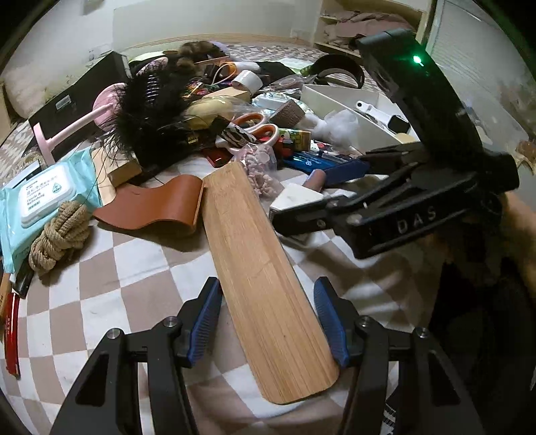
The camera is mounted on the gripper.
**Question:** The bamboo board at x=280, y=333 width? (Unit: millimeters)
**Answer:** 40

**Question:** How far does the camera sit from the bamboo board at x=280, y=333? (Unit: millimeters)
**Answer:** 90

